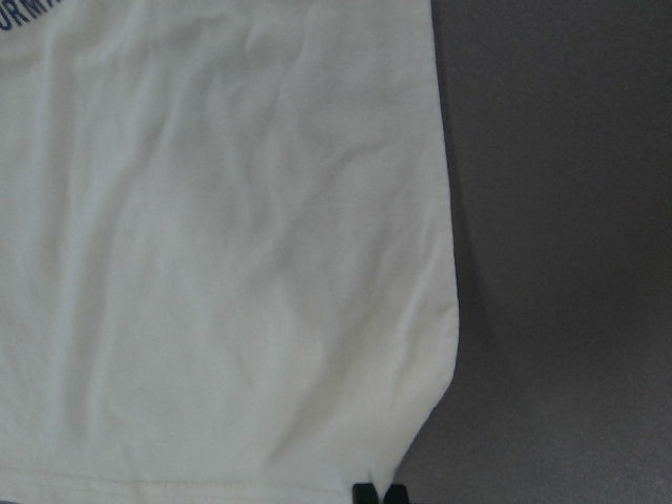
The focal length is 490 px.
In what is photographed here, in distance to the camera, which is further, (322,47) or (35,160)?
(35,160)

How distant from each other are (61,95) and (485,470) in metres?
0.23

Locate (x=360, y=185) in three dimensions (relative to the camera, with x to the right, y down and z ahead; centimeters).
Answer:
(0.9, -2.4, 18.1)

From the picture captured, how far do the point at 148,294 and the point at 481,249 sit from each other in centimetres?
14.1

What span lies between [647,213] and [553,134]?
4.1 centimetres

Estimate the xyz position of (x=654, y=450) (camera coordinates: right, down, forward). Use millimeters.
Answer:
(116, 73, 176)

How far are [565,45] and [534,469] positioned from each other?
155mm

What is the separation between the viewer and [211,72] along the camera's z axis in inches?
7.32

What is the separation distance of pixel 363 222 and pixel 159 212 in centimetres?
8.7

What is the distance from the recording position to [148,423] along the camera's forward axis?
226 mm

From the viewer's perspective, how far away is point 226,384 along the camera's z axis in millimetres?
211

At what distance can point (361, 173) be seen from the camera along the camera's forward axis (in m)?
0.18

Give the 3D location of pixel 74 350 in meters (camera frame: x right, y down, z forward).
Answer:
(-0.123, 0.047, 0.227)

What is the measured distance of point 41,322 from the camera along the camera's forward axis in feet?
0.75

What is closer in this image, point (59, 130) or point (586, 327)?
point (586, 327)

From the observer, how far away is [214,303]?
20.5cm

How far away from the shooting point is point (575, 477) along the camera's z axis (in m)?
0.18

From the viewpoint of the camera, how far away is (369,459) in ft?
0.62

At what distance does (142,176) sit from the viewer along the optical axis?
0.20m

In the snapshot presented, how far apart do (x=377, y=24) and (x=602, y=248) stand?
110 millimetres
